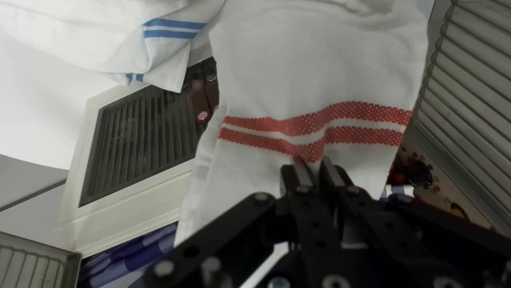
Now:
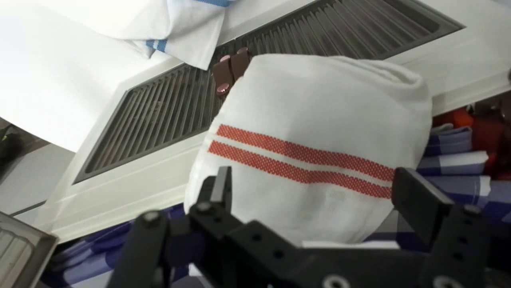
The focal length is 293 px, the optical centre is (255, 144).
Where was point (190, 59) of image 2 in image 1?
[165, 85]
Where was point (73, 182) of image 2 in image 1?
[79, 205]
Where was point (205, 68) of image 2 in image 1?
[178, 91]
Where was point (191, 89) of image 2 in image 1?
[169, 112]
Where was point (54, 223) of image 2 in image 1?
[75, 242]
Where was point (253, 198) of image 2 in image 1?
hidden
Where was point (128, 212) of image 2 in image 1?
[144, 227]
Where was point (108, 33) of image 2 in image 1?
[88, 66]
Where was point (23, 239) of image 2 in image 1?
[58, 260]
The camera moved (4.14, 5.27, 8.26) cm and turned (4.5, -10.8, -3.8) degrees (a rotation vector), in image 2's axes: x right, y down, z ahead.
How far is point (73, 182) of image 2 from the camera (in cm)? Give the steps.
In image 1: (79, 205)
Lens distortion: small
With the camera's turn undone = (79, 205) rotated by (-4.5, 10.8, 3.8) degrees = (141, 214)
Parallax in x = 141 − 73 = 68 px
Pixels from centre = 141 − 255 = -114 px
Depth = (focal length × move right − pixels from centre × move ahead) / parallax = (293 × 4.14 − (-114) × 8.26) / 68 = (1213.02 − (-941.64)) / 68 = 2154.66 / 68 = 31.7 cm
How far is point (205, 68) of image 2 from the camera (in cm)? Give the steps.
In image 1: (178, 91)
Lens distortion: small
With the camera's turn undone = (178, 91) rotated by (-4.5, 10.8, 3.8) degrees = (238, 113)
Parallax in y = 113 − 68 = 45 px
Pixels from centre = 113 − 144 = -31 px
Depth = (focal length × move down − pixels from centre × move ahead) / parallax = (293 × 5.27 − (-31) × 8.26) / 45 = (1544.11 − (-256.06)) / 45 = 1800.17 / 45 = 40.0 cm
